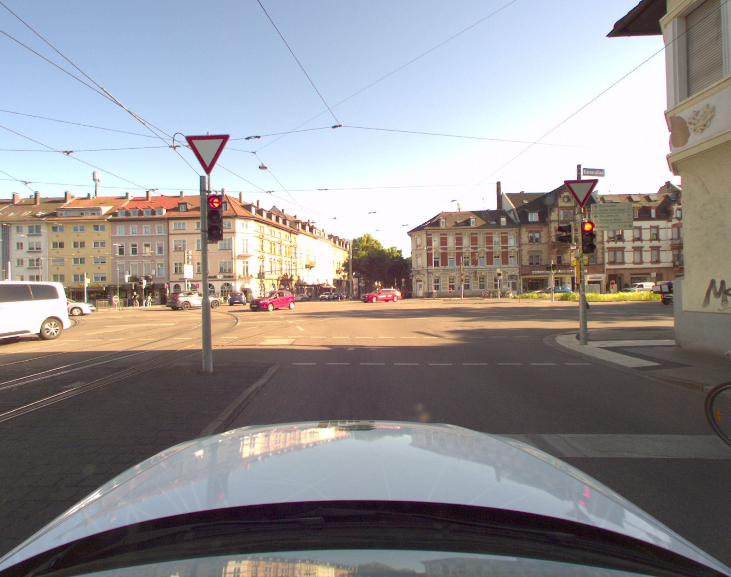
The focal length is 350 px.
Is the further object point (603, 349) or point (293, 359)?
point (603, 349)

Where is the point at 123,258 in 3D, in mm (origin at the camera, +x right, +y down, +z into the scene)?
(-40532, -4875, 55722)

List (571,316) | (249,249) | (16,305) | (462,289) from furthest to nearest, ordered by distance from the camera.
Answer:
(249,249) → (462,289) → (571,316) → (16,305)

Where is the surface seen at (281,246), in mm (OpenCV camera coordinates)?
(-17032, -8437, 68938)

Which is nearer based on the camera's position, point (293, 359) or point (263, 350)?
point (293, 359)

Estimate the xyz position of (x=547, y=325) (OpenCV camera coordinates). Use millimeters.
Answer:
(6856, 1400, 13842)

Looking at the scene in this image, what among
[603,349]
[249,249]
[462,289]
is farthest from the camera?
[249,249]

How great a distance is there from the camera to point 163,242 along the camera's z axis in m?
56.1

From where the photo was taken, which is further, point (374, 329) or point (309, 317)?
point (309, 317)

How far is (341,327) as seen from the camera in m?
13.3

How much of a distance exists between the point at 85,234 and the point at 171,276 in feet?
52.4

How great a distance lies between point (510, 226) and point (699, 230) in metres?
54.2

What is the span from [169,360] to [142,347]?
8.11 feet

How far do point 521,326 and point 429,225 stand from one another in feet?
155

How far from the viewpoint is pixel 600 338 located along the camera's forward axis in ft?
32.9

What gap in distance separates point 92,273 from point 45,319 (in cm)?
5744

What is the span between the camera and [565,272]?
2280 inches

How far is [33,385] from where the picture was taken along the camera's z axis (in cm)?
518

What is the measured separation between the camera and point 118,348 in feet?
28.9

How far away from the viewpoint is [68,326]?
11221 millimetres

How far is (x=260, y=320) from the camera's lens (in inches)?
664

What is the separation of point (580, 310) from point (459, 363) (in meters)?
17.0

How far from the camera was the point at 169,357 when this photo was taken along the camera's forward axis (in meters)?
7.36
